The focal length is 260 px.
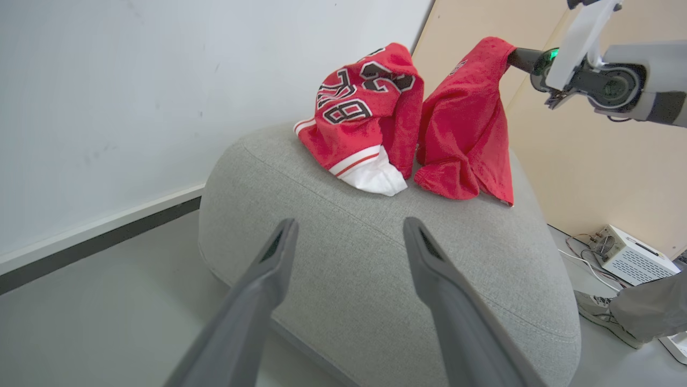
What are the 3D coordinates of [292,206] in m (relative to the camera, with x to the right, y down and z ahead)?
(-0.065, 0.002, 0.324)

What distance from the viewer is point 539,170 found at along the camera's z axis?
129.7cm

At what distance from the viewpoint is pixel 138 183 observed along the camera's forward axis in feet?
1.638

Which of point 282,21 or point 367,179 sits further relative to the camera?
point 282,21

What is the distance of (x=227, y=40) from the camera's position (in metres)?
0.507

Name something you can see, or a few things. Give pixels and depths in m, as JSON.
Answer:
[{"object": "jersey", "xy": [360, 107], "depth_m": 0.315}, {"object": "seat", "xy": [376, 258], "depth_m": 0.299}]

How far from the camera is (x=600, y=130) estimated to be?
3.732 ft

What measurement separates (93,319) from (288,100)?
0.663 m

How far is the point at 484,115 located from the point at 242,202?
1.133 ft

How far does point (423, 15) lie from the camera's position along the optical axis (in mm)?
1346

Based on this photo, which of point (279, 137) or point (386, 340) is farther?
point (279, 137)

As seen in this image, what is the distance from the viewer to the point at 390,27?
1.086 meters

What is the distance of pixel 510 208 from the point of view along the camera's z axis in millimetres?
392

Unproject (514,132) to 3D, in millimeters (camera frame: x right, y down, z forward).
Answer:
(836, -360, 1272)

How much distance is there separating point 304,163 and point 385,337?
23.8 centimetres

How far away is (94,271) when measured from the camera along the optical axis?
462 mm

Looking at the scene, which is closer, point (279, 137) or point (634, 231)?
point (279, 137)

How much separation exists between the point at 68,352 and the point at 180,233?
0.953ft
